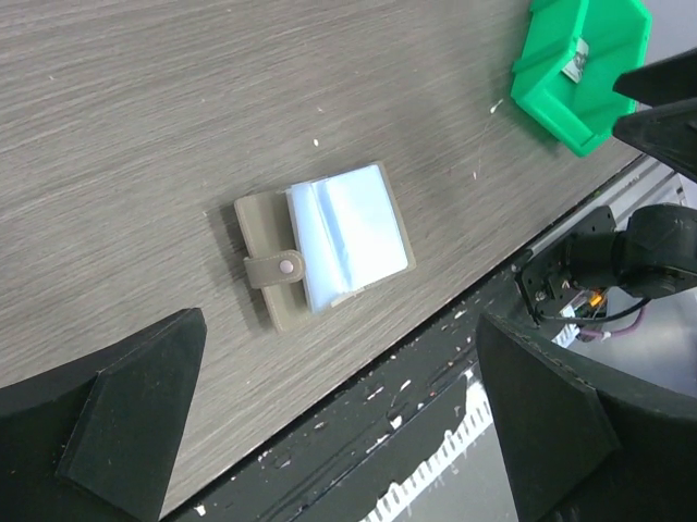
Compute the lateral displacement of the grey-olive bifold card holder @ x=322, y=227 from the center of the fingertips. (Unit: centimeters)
Compared with the fingertips, the grey-olive bifold card holder @ x=322, y=227 sits off to the side by 1.6 centimeters to the left.
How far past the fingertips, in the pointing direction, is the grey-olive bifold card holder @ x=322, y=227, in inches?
The forward distance from the fingertips along the approach axis to the grey-olive bifold card holder @ x=322, y=227 is 7.2 inches.
